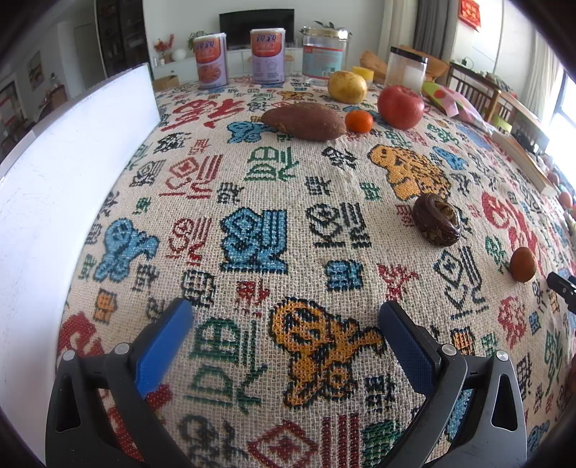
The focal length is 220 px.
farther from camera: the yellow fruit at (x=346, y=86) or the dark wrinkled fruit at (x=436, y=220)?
The yellow fruit.
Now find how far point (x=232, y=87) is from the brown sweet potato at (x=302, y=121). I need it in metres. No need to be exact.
0.26 m.
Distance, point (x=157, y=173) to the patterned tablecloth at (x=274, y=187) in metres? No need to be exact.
0.12 m.
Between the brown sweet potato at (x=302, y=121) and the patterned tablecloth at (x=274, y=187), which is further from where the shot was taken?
The brown sweet potato.
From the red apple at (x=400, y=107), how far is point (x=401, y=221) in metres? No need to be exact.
0.18 m.
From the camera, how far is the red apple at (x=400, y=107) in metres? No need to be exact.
0.22 m.
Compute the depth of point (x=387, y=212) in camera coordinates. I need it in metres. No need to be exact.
0.16 m.
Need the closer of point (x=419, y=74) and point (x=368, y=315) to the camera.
Point (x=368, y=315).
